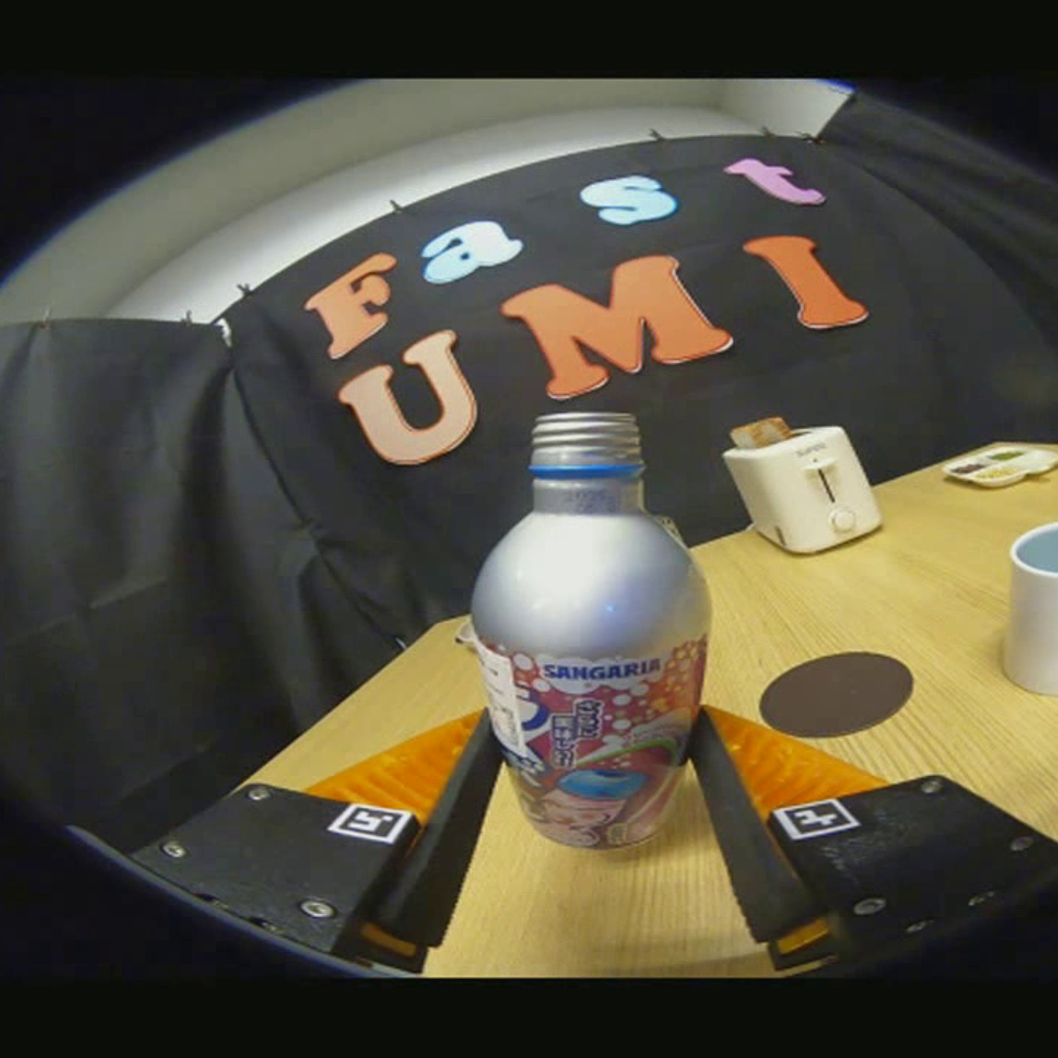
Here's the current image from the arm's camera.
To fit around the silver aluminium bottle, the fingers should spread 5.5 cm.
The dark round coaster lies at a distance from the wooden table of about 14.1 cm.
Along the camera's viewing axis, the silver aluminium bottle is 10.2 cm out.
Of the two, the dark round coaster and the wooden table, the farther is the wooden table.
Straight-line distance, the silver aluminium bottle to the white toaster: 41.5 cm.
